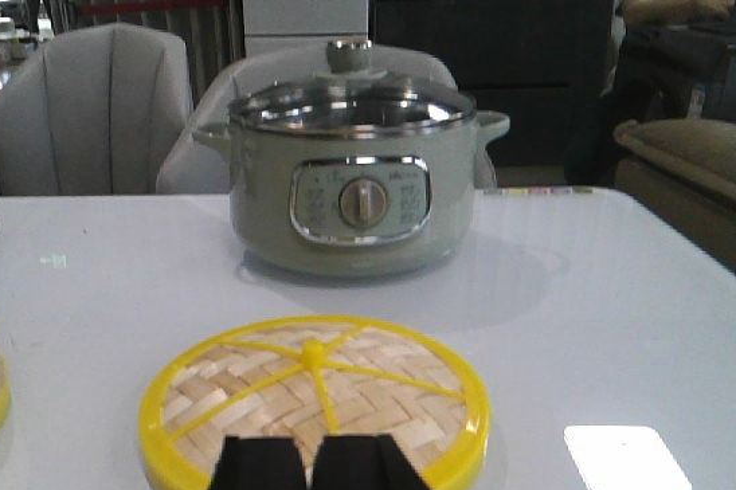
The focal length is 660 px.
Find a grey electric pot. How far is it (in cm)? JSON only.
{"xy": [352, 157], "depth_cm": 55.1}
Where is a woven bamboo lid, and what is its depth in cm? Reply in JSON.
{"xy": [304, 379], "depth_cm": 40.8}
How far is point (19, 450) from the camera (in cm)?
41.7
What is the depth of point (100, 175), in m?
1.547
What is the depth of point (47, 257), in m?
0.710
